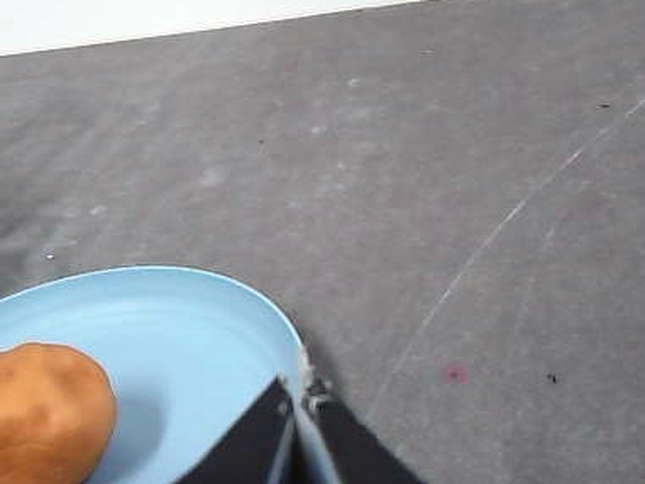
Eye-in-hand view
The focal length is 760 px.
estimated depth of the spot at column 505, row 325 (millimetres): 327
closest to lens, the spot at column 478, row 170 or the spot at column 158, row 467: spot at column 158, row 467
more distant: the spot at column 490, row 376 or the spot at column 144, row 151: spot at column 144, row 151
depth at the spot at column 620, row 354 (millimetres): 302
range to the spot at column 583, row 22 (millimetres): 615
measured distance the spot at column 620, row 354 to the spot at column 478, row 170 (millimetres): 167
